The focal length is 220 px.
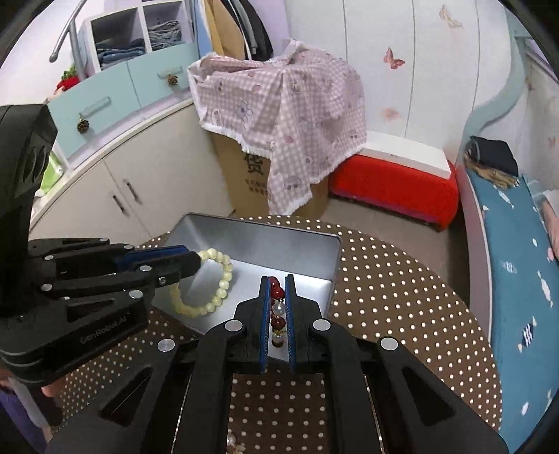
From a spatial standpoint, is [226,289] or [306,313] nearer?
[306,313]

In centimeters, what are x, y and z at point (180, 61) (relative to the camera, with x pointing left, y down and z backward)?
(43.0, -78.4, -68.4)

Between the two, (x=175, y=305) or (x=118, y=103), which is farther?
(x=118, y=103)

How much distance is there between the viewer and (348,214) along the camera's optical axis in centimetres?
126.1

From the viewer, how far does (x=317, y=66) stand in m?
0.660

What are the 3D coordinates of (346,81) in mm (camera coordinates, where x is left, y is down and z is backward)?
(-350, -737, -822)

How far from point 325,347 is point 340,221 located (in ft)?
4.015

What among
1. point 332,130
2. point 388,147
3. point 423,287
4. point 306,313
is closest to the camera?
point 306,313

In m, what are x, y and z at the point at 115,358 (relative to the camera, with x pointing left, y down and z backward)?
(0.177, 0.139, -0.160)

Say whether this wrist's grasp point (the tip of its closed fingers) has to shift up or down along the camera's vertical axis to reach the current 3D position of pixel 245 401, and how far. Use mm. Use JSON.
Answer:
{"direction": "down", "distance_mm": 100}

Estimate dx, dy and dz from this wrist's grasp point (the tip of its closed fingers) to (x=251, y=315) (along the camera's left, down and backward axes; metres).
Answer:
(0.011, -0.001, 0.041)

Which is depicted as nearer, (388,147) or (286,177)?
(286,177)

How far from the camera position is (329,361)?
61 mm

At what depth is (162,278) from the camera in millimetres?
114

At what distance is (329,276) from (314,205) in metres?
0.972

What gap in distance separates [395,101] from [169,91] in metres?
1.221

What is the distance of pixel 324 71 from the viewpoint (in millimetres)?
698

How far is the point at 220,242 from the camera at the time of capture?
210 millimetres

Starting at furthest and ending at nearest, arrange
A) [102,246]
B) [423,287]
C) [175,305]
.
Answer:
[423,287]
[175,305]
[102,246]

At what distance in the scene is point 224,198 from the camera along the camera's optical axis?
46.43 inches

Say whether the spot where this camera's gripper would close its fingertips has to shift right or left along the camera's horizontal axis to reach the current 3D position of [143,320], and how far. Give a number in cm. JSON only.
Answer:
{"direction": "left", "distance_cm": 6.3}

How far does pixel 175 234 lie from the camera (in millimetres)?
183

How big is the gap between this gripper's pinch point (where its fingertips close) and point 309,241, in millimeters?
52

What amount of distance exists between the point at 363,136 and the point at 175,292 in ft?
3.891

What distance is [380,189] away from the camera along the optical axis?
3.559 ft

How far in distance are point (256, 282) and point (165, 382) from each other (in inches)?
6.35

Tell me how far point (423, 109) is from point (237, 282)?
1.384 metres
